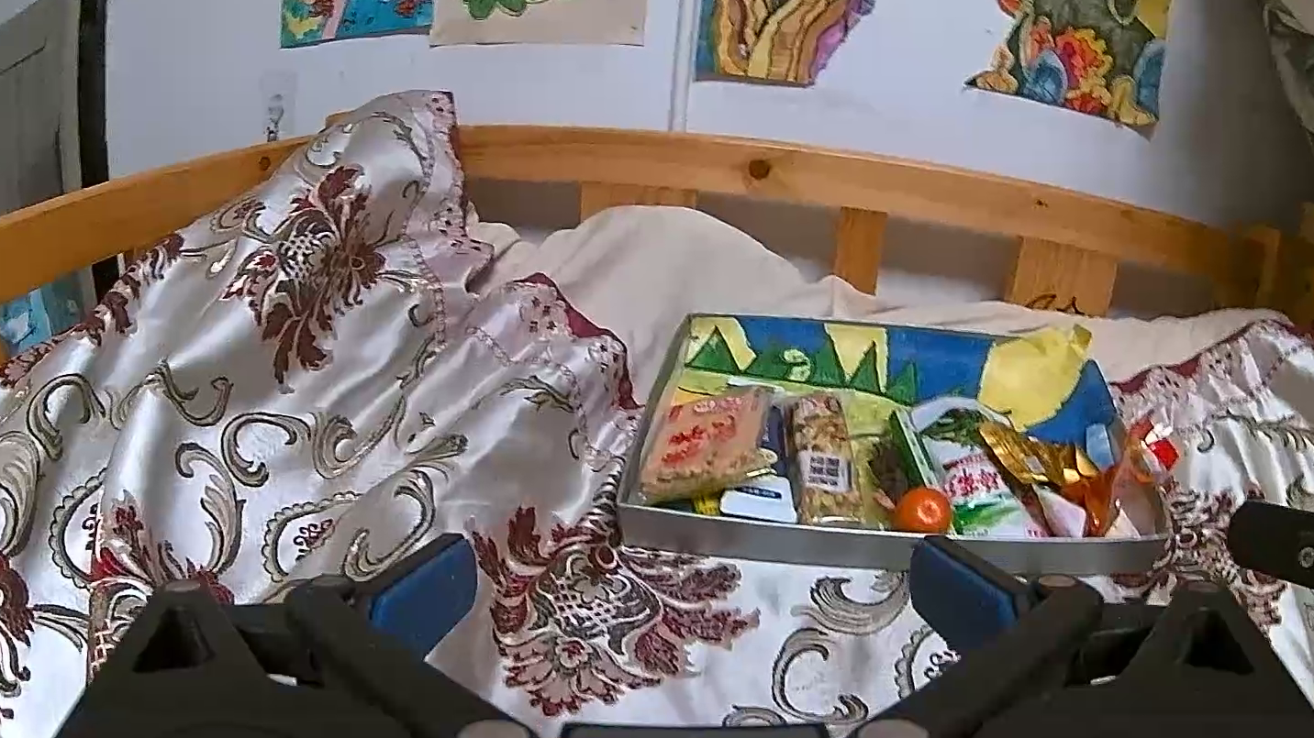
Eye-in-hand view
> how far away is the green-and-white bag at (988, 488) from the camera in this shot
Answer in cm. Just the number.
41.1
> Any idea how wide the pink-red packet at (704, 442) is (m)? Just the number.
0.077
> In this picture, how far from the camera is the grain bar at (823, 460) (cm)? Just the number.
42.4
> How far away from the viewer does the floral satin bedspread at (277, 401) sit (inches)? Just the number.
14.9
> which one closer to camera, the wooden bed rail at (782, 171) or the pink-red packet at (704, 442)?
pink-red packet
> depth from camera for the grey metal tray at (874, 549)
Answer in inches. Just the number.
14.8
